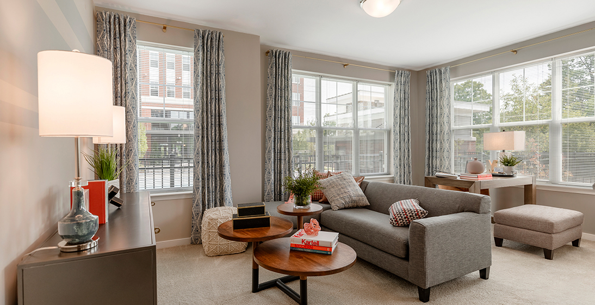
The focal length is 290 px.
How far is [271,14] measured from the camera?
3.20 m

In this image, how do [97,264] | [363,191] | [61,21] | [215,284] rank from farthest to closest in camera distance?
[363,191], [215,284], [61,21], [97,264]

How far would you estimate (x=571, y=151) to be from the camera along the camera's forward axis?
12.1 ft

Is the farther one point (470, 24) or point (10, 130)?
point (470, 24)

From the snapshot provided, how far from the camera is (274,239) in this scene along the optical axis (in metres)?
2.28

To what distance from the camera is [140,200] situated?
2344mm

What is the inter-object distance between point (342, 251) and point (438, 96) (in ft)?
13.4

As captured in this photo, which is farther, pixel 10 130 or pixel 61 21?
pixel 61 21

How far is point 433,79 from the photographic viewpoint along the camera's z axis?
5.07 m

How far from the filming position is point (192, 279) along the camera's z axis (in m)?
2.49

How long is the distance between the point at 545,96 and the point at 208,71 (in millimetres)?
4443

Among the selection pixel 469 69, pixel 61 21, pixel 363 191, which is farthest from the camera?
pixel 469 69

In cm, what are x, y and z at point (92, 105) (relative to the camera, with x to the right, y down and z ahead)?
(-76, -17, 106)

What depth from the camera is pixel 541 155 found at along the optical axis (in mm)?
3938

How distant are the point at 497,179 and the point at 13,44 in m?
4.32

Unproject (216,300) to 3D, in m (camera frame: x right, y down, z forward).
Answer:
(-0.61, 1.10, 2.14)

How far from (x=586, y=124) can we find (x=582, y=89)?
0.44 m

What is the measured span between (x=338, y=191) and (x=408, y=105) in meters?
2.76

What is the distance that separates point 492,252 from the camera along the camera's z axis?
3.16m

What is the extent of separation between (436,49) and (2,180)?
491 cm

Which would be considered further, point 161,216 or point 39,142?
point 161,216

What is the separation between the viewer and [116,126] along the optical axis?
217 cm

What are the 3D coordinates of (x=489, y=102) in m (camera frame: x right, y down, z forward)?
(3.01, -0.79, 4.50)
